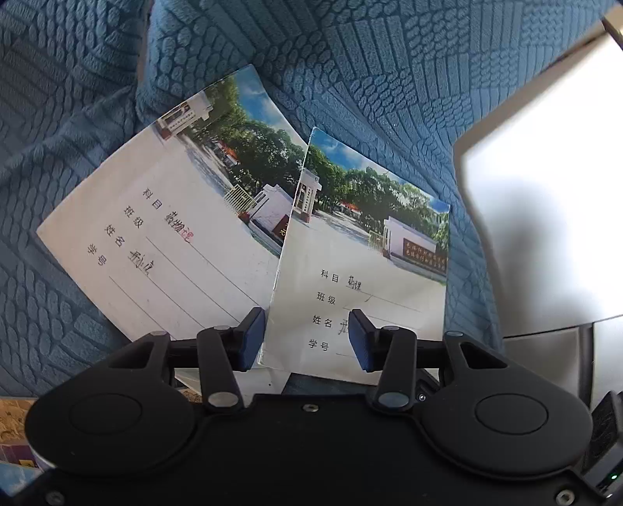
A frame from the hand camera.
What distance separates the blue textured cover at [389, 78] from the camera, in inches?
Approx. 9 in.

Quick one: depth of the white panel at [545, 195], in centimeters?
Approx. 30 cm.

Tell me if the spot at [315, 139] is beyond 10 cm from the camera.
Yes.

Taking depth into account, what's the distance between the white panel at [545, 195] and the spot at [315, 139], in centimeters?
Approx. 33 cm.

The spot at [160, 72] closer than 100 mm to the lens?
No.

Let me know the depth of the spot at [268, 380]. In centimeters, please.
Approx. 16 cm.

